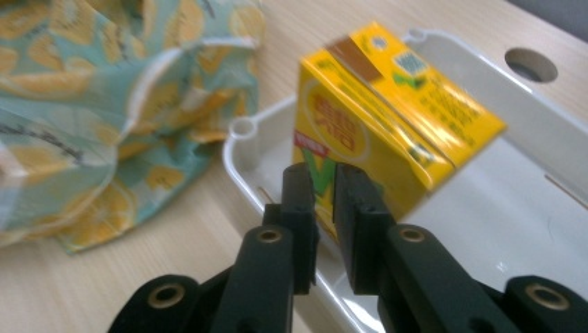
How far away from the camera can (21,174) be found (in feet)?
0.475

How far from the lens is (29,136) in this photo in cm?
15.8

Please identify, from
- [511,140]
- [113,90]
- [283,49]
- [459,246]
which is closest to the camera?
[113,90]

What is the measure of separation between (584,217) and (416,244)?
22.7 cm

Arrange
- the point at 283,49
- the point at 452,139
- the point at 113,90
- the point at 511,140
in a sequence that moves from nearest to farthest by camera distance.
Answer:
1. the point at 452,139
2. the point at 113,90
3. the point at 511,140
4. the point at 283,49

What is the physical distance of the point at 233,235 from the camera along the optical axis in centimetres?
18.6

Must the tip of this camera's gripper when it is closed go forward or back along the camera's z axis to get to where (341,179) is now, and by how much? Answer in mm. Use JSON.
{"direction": "back", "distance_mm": 20}

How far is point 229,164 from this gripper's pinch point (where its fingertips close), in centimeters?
7.0

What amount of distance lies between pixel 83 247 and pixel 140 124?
0.261 feet

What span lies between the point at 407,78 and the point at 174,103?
12.8 centimetres

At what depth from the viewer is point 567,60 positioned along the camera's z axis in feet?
0.984

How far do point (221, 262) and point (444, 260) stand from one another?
0.468 feet

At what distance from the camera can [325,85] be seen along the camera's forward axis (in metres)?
0.104

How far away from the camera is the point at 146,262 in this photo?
17.4 cm

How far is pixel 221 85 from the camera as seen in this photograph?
7.07 inches

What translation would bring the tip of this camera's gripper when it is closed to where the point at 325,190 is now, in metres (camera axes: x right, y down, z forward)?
(0.006, 0.005, 0.027)

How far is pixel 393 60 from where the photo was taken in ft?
0.361

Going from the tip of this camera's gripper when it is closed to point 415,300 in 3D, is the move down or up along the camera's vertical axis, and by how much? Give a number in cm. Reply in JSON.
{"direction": "down", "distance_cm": 1.8}

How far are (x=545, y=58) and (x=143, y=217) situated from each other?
0.389 m

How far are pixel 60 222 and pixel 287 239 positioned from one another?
0.155 metres

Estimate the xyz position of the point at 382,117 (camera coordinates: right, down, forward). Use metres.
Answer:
(0.029, -0.016, 0.098)

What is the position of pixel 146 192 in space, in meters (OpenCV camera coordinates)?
(-0.088, 0.016, 0.181)

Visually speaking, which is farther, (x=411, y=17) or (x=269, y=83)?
(x=411, y=17)

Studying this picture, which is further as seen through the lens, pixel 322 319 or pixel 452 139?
pixel 322 319

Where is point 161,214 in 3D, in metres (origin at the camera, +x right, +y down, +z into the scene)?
(-0.083, 0.030, 0.189)

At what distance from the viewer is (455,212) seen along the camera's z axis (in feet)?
0.670

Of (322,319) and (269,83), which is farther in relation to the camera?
(269,83)
